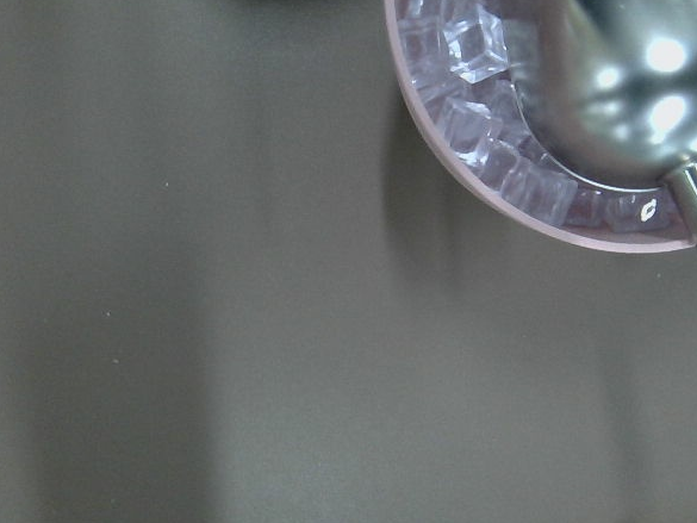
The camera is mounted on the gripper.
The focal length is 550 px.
The surface at (x=568, y=479) — depth? -> It's 30.9cm away.
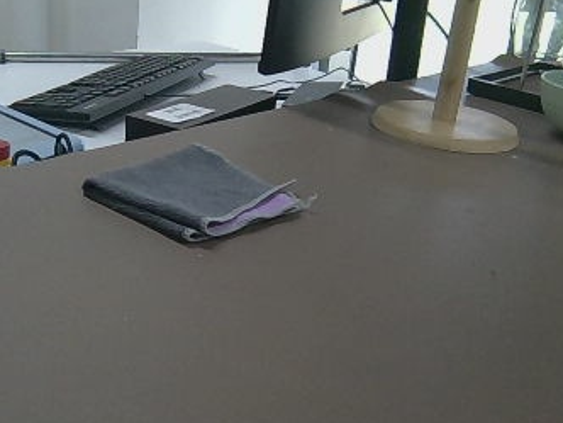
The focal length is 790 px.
The surface at (x=173, y=377) — depth? -> It's 38.1cm away.
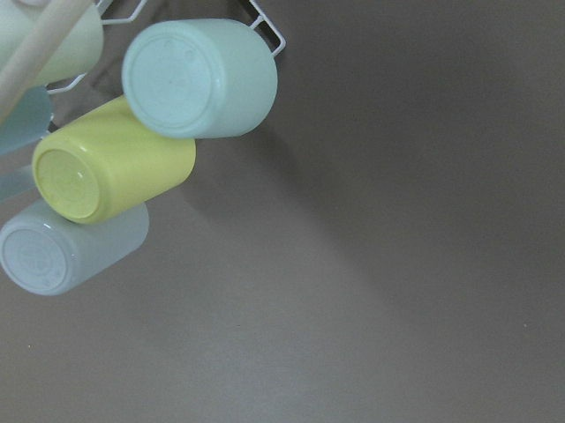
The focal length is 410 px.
The surface at (x=384, y=78) — depth? -> It's 34.0cm away.
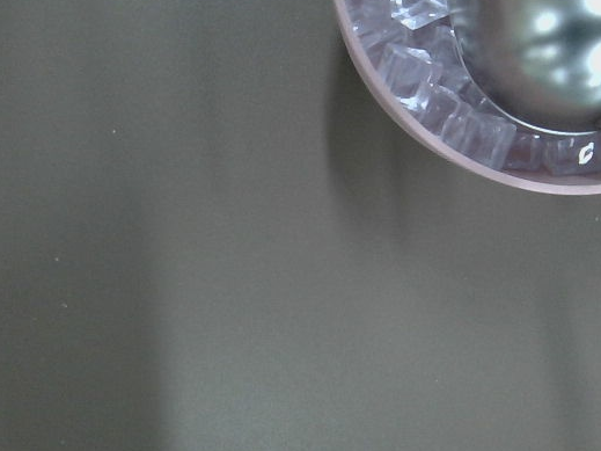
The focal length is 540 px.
The surface at (x=493, y=72) — depth? -> It's 22.4cm away.
